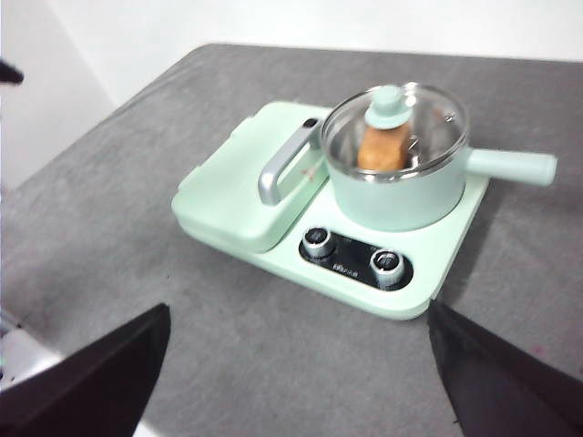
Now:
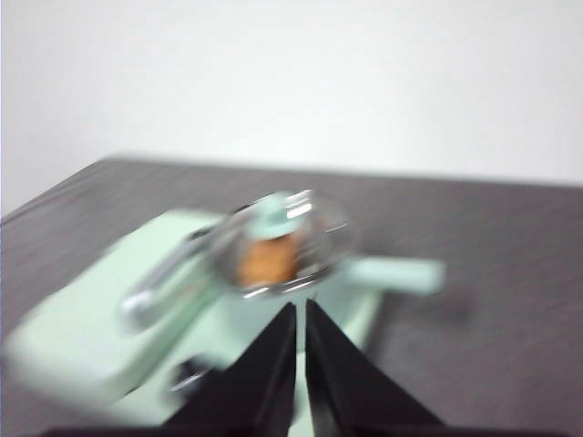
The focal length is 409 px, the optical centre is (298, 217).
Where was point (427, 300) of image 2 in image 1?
[534, 190]
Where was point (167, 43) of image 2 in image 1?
out of view
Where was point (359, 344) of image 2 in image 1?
[466, 226]
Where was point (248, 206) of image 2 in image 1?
[362, 94]
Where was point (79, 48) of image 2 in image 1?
out of view
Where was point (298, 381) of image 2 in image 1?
[406, 254]
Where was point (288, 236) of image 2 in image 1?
[401, 127]
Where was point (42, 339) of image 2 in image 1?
[191, 208]
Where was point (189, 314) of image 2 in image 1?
[308, 194]
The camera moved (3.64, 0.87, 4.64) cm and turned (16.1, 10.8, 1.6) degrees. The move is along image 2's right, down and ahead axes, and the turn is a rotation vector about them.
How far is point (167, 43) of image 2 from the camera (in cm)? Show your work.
Match in image 1: out of view, so can't triangulate
Estimated depth ≈ 84.1 cm
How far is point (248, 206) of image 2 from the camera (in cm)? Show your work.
Match in image 1: (362, 94)
Lens distortion: small
With the camera's turn undone = (362, 94) rotated by (-16.1, -10.8, -1.6) degrees = (281, 213)
Shift in x = 281 - 248 = 33 px
Pixels from centre = 281 - 298 = -17 px
Depth = (focal length * move right - pixels from centre * move ahead) / shift = (409 * 3.64 - (-17) * 4.64) / 33 = (1488.76 - (-78.88)) / 33 = 1567.64 / 33 = 47.5 cm
